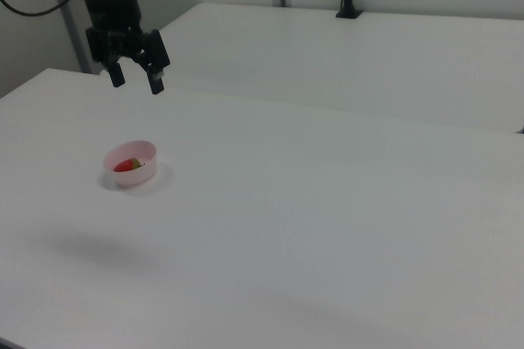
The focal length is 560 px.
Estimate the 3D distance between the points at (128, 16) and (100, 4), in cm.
4.4
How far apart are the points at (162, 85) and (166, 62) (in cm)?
4.4
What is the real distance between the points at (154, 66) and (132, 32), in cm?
6.0
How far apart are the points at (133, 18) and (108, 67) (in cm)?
12.4
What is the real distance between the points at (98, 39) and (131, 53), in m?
0.08
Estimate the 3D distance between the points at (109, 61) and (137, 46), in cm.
8.0
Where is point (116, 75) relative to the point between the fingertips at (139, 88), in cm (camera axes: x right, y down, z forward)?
-4.1, -2.2, 1.2
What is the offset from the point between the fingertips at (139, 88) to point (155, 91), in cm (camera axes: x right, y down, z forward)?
3.5, 0.7, -3.6
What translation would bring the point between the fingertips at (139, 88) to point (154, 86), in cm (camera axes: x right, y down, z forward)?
3.4, 0.0, -3.9
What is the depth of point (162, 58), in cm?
86.1
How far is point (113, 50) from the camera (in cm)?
89.0
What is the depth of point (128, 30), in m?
0.85
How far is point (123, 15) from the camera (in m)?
0.83
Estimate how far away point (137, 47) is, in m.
0.86
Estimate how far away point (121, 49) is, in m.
0.88
